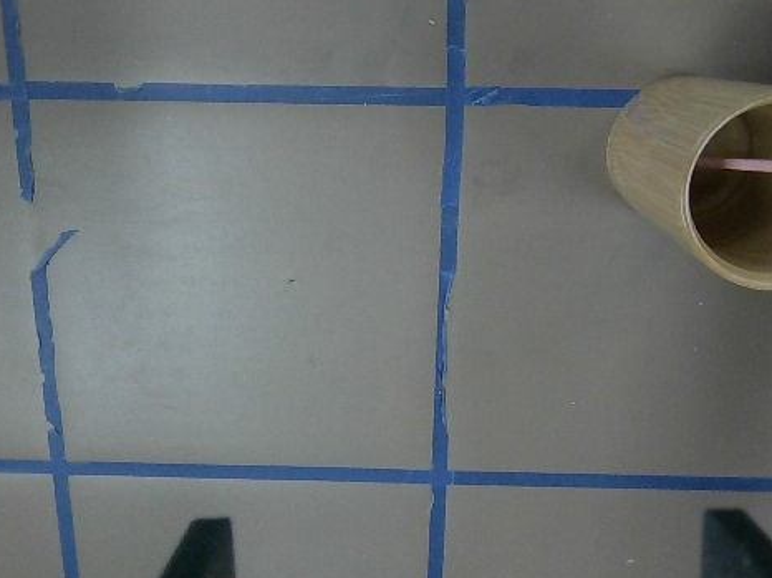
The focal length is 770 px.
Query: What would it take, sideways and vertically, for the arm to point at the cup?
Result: 15.9 centimeters right; 4.4 centimeters up.
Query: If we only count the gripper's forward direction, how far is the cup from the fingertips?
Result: 21.5 centimeters.
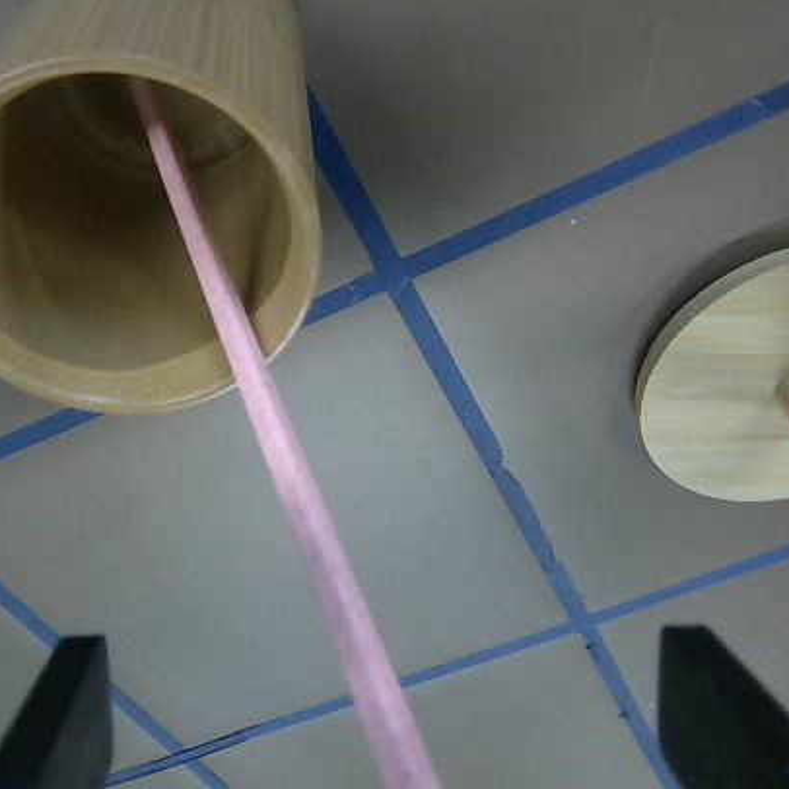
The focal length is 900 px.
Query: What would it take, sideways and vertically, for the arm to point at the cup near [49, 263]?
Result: 7.7 centimeters left; 6.5 centimeters up.
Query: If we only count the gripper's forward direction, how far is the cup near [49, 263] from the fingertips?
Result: 7.3 centimeters.
